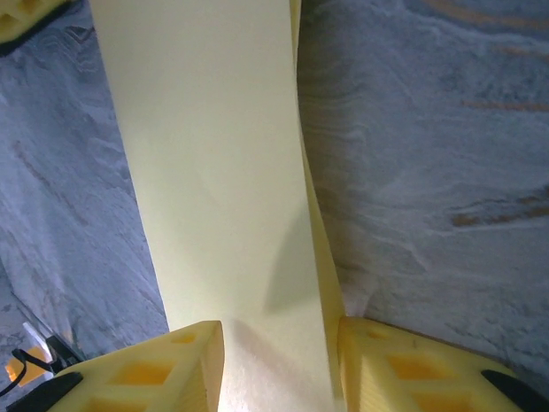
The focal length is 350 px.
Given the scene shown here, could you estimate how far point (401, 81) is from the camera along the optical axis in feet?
0.218

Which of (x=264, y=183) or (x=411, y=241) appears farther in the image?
(x=264, y=183)

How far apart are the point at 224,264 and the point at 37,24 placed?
113 millimetres

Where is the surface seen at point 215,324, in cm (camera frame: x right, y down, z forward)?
(-1.5, 3.0, 8.7)

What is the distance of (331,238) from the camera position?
0.090m

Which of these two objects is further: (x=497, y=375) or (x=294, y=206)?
(x=294, y=206)

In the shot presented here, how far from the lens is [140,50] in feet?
0.384

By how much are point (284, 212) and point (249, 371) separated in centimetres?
6.9

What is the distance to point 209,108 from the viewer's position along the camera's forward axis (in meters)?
0.102

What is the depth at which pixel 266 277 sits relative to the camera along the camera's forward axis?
106mm

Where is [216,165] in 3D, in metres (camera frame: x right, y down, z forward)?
(-0.018, -0.013, 0.107)

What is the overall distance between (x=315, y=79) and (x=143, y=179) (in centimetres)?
9.3

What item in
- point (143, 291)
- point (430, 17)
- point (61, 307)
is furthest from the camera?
point (61, 307)

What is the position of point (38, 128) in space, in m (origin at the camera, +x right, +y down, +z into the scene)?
(-0.149, -0.049, 0.218)

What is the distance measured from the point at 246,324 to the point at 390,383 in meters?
0.068

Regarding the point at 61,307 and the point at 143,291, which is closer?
the point at 143,291

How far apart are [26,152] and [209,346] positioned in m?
0.254

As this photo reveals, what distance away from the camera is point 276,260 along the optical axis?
0.331 ft

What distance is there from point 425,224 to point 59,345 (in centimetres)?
47.5

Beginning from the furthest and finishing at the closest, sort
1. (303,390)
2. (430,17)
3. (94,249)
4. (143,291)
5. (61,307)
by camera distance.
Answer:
(61,307)
(94,249)
(143,291)
(303,390)
(430,17)

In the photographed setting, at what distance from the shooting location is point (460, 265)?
70 millimetres

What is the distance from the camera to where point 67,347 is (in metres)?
0.398

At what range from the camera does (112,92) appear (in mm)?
140
